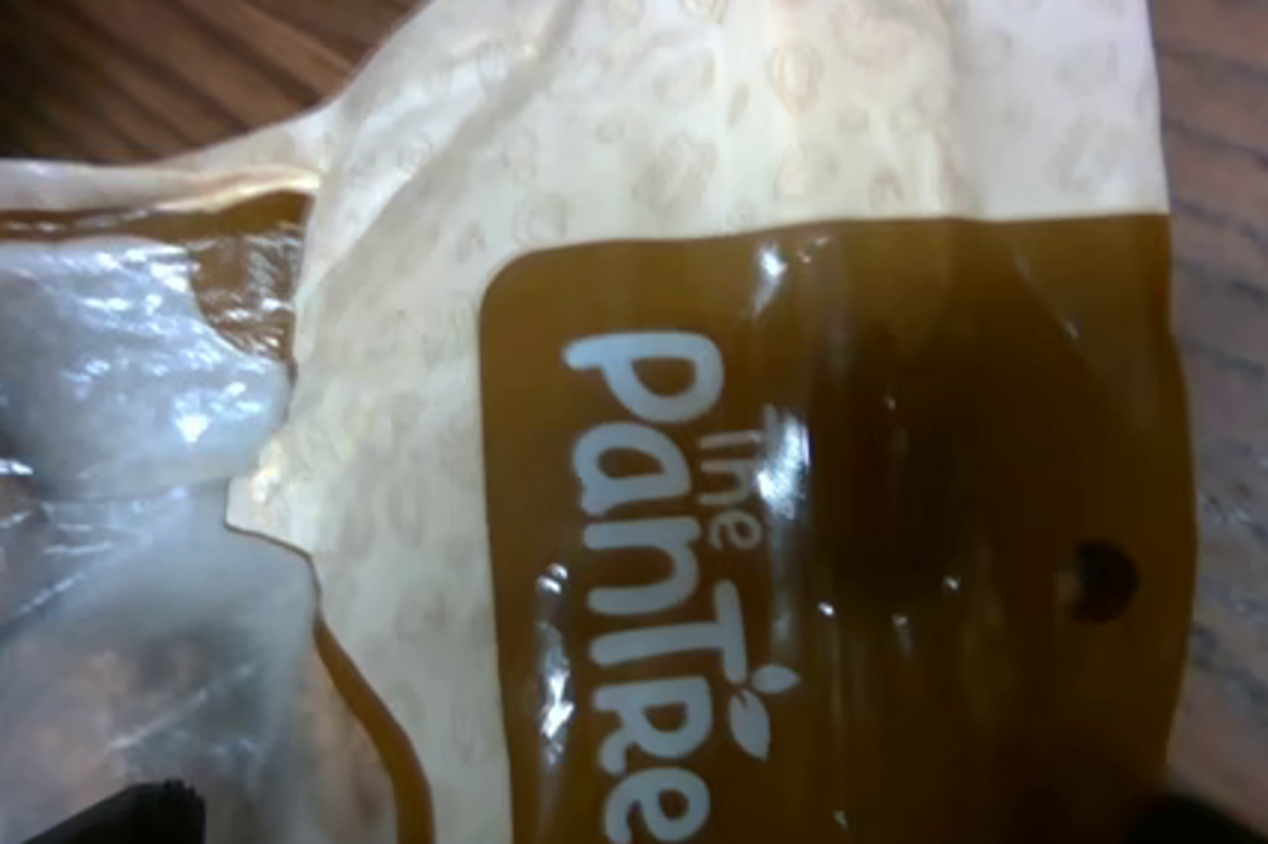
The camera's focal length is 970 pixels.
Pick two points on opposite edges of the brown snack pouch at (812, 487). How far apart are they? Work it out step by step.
Real size ≈ 10.6 cm
Edge pixels: (234, 487), (1188, 487)
Size in pixels = 1188 - 234 = 954 px
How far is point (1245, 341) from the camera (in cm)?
9.8
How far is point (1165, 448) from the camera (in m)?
0.10
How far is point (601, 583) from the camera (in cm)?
8.8
